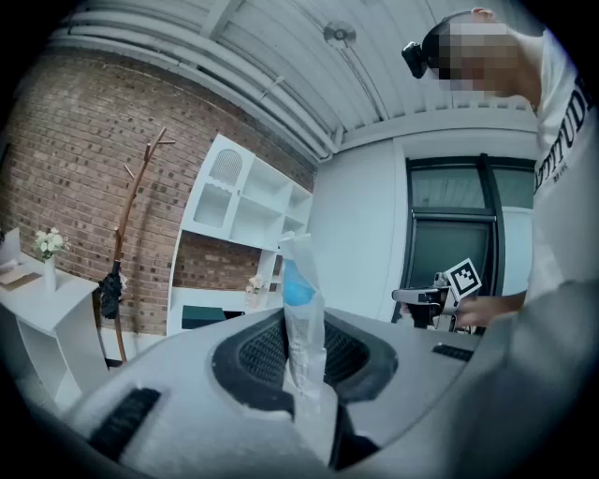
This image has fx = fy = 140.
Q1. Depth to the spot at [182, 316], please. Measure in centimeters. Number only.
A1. 55.0

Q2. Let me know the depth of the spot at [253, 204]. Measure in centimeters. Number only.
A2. 104.9

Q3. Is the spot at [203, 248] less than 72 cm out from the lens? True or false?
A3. False

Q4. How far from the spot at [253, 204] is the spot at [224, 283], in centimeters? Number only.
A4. 73.5

